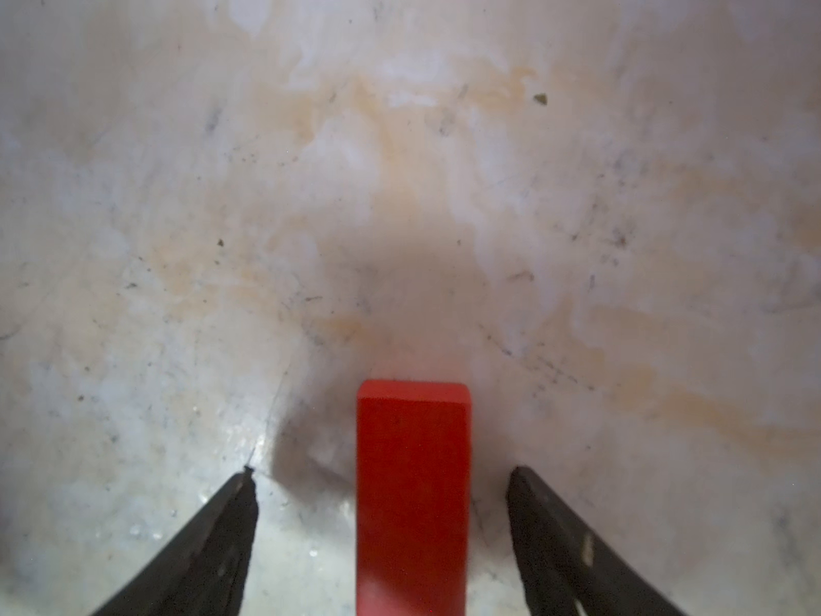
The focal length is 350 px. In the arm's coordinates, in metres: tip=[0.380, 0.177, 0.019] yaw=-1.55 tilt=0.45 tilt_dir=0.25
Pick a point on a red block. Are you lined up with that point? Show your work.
Red block: at (411, 480)
Where the gripper would land: (378, 501)
Offset right in the picture ≈ 0.010 m
Offset up in the picture ≈ 0.008 m
Picture right, in the arm's axes = (cos(yaw), sin(yaw)) = (cos(-1.55), sin(-1.55)) = (0.021, -1.000)
Picture up, in the arm's axes = (-sin(yaw), cos(yaw)) = (1.000, 0.021)
Move = offset right × picture right + offset up × picture up = 0.010 × (0.021, -1.000) + 0.008 × (1.000, 0.021) = (0.008, -0.010) m
New position = tip + move = (0.380, 0.177) + (0.008, -0.010) = (0.388, 0.167) m
Length of the move = √(0.008² + (-0.010)²) = 0.013 m
Lined up (within 0.02 m)? 0.013 < 0.02, so yes
